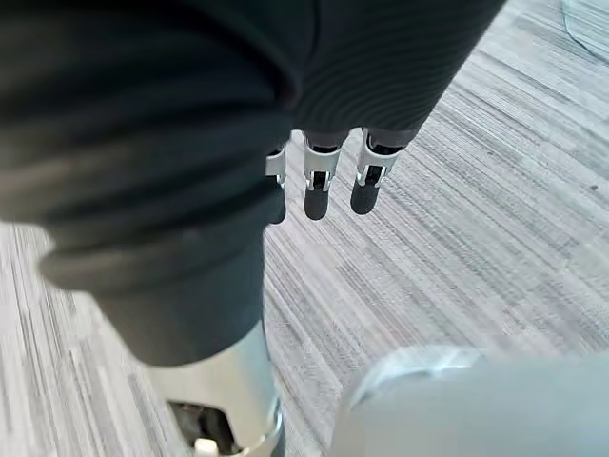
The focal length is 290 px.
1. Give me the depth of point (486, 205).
531mm
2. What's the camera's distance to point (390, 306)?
537mm
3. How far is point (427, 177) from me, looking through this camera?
585mm
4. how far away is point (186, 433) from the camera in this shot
69mm
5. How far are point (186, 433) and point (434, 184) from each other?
609mm
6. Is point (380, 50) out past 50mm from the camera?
yep
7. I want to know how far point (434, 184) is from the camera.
576mm
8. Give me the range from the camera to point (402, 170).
608mm
